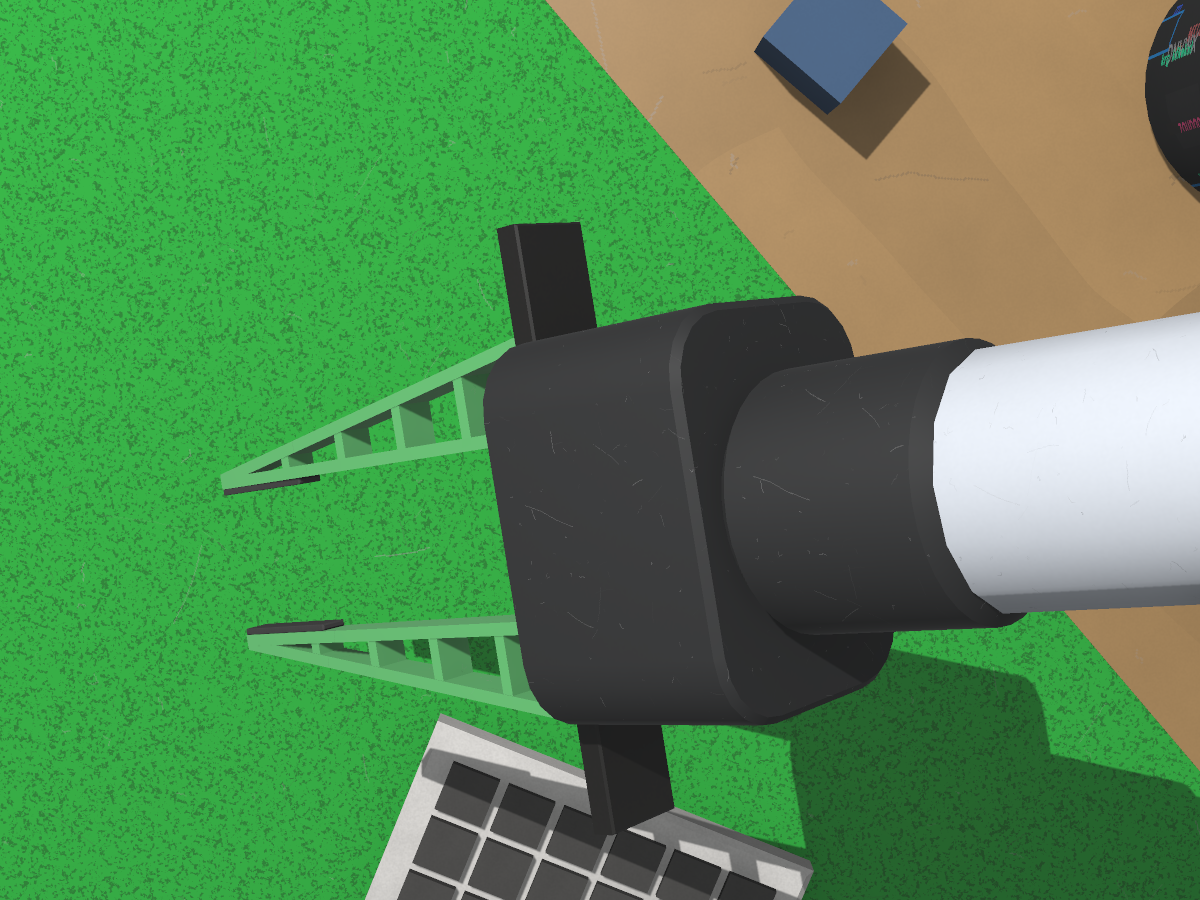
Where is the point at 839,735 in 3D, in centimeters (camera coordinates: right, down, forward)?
(7.8, 9.3, 54.8)

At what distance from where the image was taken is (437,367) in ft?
1.763

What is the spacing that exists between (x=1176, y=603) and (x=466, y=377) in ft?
0.531

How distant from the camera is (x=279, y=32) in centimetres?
52.8

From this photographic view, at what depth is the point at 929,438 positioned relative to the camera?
268 mm

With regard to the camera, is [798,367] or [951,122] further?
[951,122]

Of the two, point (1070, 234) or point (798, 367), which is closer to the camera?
point (798, 367)

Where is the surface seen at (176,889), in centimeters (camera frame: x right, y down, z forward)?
(-13.9, 14.5, 55.2)

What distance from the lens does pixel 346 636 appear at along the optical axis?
0.399 m

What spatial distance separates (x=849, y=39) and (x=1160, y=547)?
0.287 m

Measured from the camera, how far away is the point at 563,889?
21.06 inches

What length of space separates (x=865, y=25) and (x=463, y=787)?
265 mm

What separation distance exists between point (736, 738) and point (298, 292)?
0.662ft

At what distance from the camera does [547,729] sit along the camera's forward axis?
54.8cm

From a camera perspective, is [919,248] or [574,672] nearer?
[574,672]

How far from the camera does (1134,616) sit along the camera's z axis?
54.4 centimetres

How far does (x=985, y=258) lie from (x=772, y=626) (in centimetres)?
26.5

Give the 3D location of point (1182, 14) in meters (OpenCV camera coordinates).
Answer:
(0.174, -0.130, 0.501)

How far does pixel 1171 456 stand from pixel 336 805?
0.371m

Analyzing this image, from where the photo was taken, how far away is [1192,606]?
0.543m

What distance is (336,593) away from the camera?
21.41 inches
